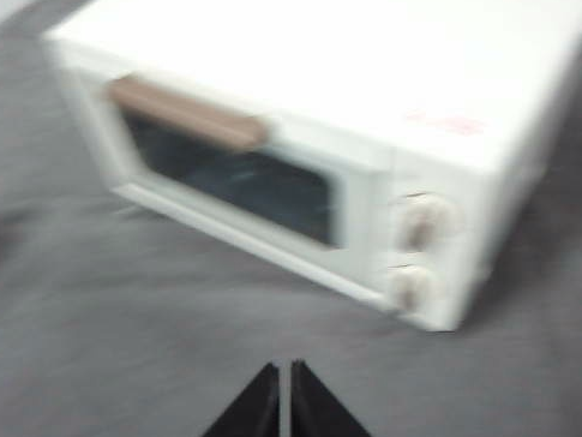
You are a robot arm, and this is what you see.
Q1. Any idea how wide the brown handle is (centimetres)? Tell me briefly.
A1. Roughly 2.5 centimeters.

